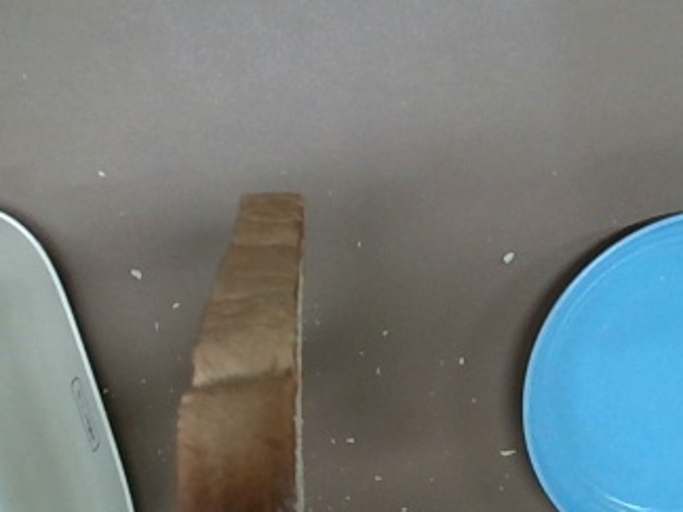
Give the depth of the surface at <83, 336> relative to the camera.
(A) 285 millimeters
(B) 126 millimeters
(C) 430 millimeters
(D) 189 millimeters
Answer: (C)
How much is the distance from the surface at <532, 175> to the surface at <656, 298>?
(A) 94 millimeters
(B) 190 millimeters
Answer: (A)
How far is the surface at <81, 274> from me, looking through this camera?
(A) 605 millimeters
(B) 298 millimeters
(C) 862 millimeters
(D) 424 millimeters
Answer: (D)
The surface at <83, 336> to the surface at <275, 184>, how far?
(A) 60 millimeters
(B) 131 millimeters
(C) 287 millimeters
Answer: (B)
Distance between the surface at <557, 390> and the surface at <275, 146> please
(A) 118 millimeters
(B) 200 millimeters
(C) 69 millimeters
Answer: (B)
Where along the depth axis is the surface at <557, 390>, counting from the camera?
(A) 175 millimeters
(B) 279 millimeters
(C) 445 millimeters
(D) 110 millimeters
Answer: (C)
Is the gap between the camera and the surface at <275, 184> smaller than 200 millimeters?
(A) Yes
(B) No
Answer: (B)
